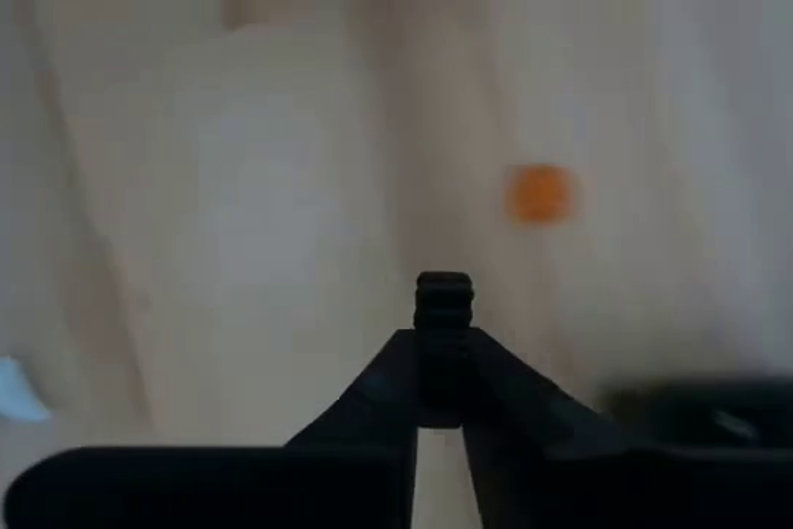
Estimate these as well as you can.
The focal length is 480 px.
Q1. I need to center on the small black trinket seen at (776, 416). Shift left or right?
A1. right

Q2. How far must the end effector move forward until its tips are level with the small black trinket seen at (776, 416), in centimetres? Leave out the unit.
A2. 6.1

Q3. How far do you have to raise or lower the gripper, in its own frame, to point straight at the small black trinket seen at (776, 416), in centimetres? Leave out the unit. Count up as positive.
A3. -6.7

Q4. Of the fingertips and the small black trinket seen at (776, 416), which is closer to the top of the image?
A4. the fingertips

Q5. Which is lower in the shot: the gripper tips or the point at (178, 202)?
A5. the gripper tips

